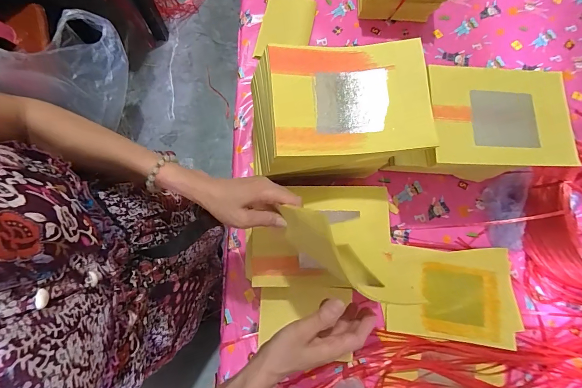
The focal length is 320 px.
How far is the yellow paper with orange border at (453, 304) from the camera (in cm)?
61.3
